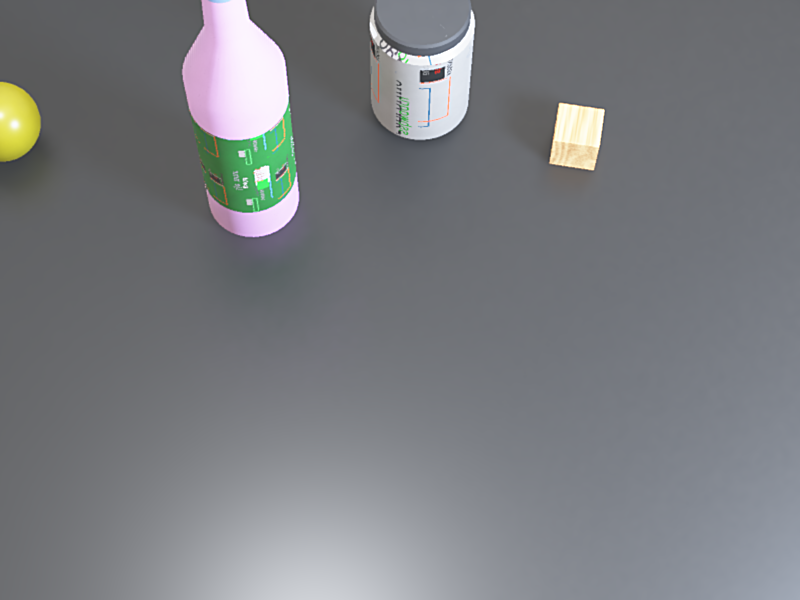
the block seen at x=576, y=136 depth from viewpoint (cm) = 127
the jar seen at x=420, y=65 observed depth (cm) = 121
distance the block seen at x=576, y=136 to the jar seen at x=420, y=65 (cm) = 15
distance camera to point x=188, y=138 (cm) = 131
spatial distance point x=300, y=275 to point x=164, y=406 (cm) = 16
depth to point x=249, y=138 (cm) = 114
